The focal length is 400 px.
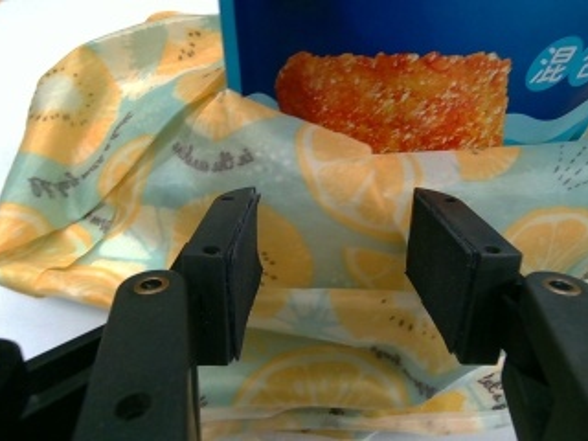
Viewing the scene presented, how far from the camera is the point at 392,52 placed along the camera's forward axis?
10.7cm

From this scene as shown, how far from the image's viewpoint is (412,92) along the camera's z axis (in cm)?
11.5

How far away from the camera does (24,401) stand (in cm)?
6.0

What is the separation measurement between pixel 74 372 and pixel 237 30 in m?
0.09

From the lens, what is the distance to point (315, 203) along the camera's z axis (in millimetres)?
118

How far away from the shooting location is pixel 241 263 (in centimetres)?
8.4

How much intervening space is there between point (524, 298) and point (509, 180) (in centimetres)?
5.3

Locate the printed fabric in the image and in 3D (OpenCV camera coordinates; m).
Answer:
(361, 184), at (0.019, -0.010, 0.113)

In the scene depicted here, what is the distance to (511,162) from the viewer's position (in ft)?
0.40

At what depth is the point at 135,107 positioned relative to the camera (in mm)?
139

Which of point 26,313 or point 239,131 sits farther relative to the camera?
point 26,313

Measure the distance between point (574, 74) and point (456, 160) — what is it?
1.88 inches

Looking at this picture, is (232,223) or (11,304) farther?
(11,304)

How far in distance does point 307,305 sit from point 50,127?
0.11 m

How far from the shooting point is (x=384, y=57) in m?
0.11

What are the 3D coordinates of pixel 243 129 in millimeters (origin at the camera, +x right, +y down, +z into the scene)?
(-14, -26, 114)

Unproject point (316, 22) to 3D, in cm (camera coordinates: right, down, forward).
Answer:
(0.6, -5.1, 10.3)

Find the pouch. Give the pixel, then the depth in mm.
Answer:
[432,46], 106 mm

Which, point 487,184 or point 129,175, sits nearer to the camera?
point 487,184
